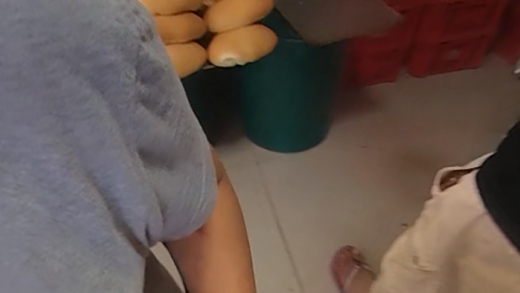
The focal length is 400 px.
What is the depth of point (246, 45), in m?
1.07
